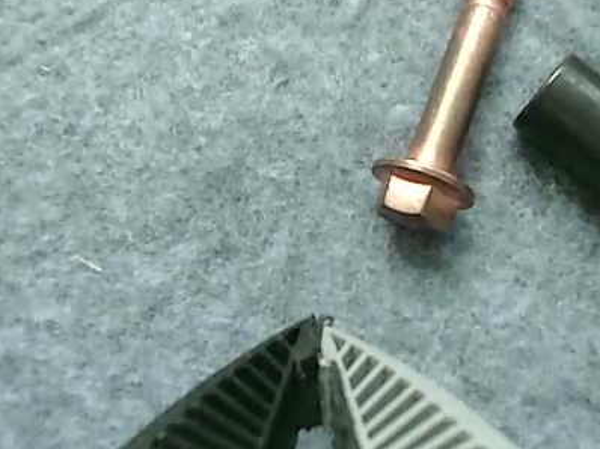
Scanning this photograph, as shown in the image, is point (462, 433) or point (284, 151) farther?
point (284, 151)

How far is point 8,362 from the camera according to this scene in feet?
0.47

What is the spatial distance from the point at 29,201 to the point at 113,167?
1.9cm

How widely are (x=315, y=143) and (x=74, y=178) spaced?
51 mm

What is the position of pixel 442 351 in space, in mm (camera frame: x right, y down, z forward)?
(29, 26, 135)

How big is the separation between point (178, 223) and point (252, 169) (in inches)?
0.75

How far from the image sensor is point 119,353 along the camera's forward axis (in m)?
0.14

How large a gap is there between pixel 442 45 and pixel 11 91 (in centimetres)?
9.2

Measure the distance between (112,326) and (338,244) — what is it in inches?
1.93

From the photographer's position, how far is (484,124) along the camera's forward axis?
0.14 m

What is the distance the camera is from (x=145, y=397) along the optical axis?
0.462 ft

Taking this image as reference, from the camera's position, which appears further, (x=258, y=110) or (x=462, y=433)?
(x=258, y=110)

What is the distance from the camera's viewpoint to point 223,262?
14.2 centimetres

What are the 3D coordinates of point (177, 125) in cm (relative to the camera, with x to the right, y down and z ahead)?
(-2.6, -2.1, 14.6)

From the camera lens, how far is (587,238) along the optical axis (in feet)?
0.44

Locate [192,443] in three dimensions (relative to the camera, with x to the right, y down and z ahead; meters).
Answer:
(-0.015, 0.030, 0.095)

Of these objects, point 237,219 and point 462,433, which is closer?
point 462,433

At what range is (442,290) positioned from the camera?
0.14m

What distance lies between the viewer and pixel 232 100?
0.15 m

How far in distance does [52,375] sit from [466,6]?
11.3 centimetres

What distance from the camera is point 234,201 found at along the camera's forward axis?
14.3cm
